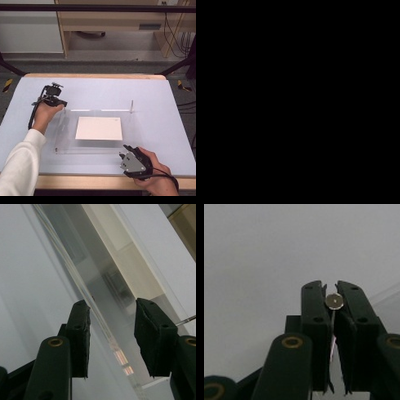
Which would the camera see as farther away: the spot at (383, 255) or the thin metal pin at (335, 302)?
spot at (383, 255)
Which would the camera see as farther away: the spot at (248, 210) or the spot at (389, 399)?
spot at (248, 210)
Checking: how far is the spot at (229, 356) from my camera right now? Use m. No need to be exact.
0.14
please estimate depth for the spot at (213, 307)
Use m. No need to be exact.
0.15
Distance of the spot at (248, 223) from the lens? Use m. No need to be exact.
0.16
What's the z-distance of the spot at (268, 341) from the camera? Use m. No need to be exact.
0.14
